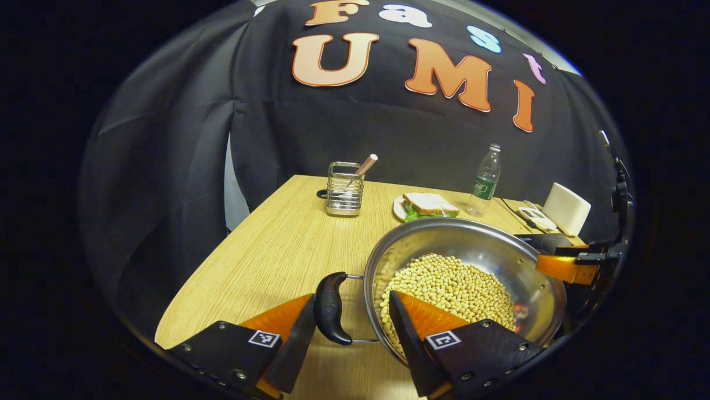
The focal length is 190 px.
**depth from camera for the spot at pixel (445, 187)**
roughly 0.675 metres

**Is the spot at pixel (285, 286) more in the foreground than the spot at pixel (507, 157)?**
yes

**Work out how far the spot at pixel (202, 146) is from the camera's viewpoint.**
roughly 0.444 metres

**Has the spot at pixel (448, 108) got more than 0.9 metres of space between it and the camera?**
no

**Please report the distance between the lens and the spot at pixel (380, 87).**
roughly 0.540 metres

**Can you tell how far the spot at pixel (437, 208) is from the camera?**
roughly 0.362 metres

